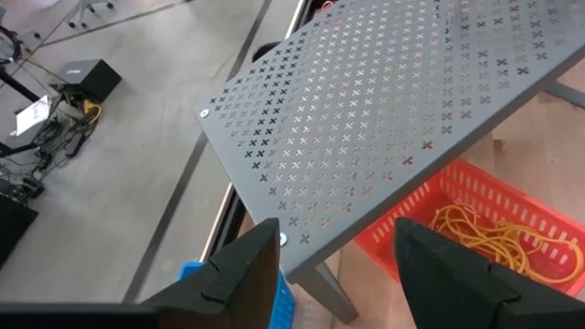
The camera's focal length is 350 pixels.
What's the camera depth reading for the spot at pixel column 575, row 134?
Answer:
0.30 meters
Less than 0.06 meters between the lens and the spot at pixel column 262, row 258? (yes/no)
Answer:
No
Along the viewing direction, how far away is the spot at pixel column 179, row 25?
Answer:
3.18 meters
